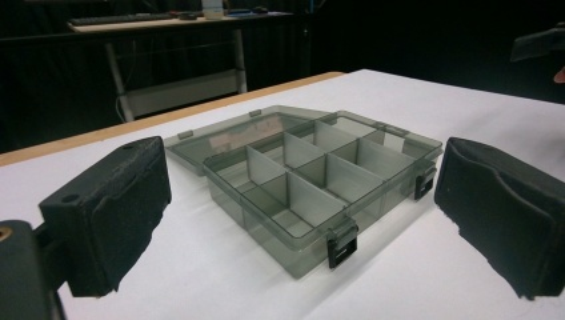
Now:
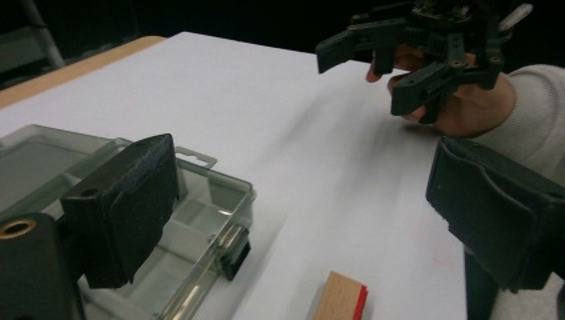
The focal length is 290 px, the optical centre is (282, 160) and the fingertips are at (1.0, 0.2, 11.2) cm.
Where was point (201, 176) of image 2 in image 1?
[400, 138]
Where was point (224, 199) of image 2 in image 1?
[413, 152]
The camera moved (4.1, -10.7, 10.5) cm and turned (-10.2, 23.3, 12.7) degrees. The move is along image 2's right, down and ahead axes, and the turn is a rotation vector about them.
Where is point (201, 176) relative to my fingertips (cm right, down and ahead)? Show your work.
Same point in image 1: (400, 138)
Lens distortion: small
With the camera's turn undone = (400, 138) rotated by (10.2, -23.3, -12.7) degrees = (266, 76)
Shift in y = 76 - 176 = -100 px
Pixels from centre = 76 - 160 = -84 px
Depth = (focal length × move down - pixels from centre × move ahead) / shift = (290 × (-10.7) - (-84) × 10.5) / (-100) = (-3103 - (-882)) / (-100) = -2221 / (-100) = 22.2 cm
Right of the camera = (x - centre x) × depth / focal length = (201 - 282) × 22.2 / 290 = -6.2 cm
Down from the camera = (y - centre y) × depth / focal length = (176 - 160) × 22.2 / 290 = 1.2 cm
Offset = (right, down, depth) - fingertips = (-6.2, 1.2, 22.2) - (1.0, 0.2, 11.2) = (-7.2, 1.0, 11.0) cm
Between the fingers? no
